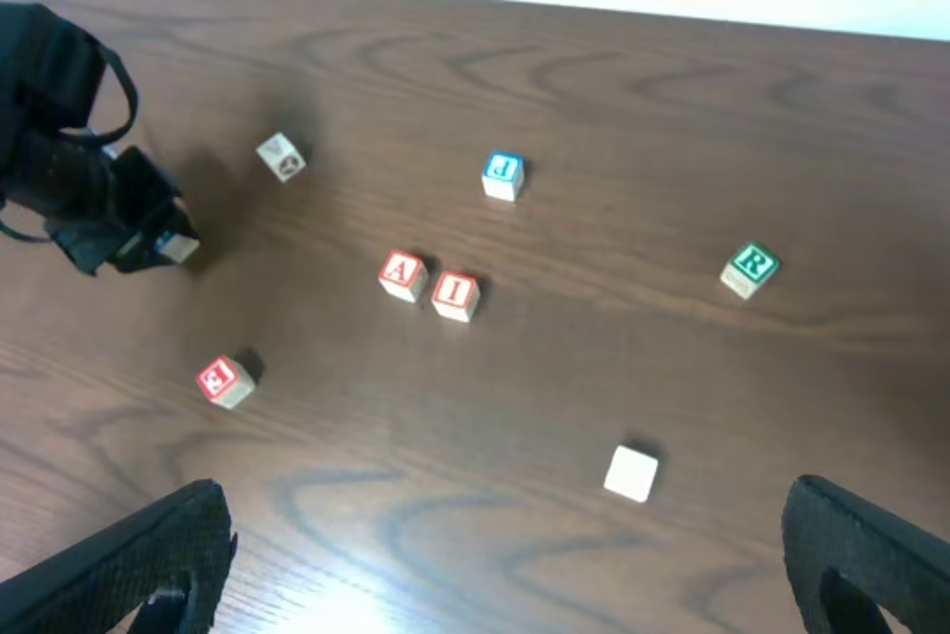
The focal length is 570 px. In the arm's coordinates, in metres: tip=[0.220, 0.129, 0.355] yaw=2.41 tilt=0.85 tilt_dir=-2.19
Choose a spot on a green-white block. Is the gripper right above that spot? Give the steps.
Green-white block: at (752, 266)
Where the gripper would land: (561, 558)
Offset right in the image ≈ 0.163 m
Offset up in the image ≈ 0.219 m
Image right, in the arm's axes = (cos(yaw), sin(yaw)) = (cos(2.41), sin(2.41)) = (-0.744, 0.668)
Image up, in the arm's axes = (-sin(yaw), cos(yaw)) = (-0.668, -0.744)
Move = offset right · image right + offset up · image up = 0.163 · (-0.744, 0.668) + 0.219 · (-0.668, -0.744) = (-0.268, -0.054) m
New position = tip + move = (0.220, 0.129) + (-0.268, -0.054) = (-0.048, 0.075) m
Length of the move = √((-0.268)² + (-0.054)²) = 0.273 m
Lined up (within 0.02 m)? 0.273 ≥ 0.02, so no
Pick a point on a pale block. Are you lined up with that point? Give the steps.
Pale block: at (458, 289)
Where the gripper would land: (561, 558)
Offset right in the image ≈ -0.079 m
Offset up in the image ≈ 0.209 m
Image right, in the arm's axes = (cos(yaw), sin(yaw)) = (cos(2.41), sin(2.41)) = (-0.744, 0.668)
Image up, in the arm's axes = (-sin(yaw), cos(yaw)) = (-0.668, -0.744)
Move = offset right · image right + offset up · image up = -0.079 · (-0.744, 0.668) + 0.209 · (-0.668, -0.744) = (-0.081, -0.208) m
New position = tip + move = (0.220, 0.129) + (-0.081, -0.208) = (0.139, -0.079) m
Length of the move = √((-0.081)² + (-0.208)²) = 0.223 m
Lined up (within 0.02 m)? 0.223 ≥ 0.02, so no
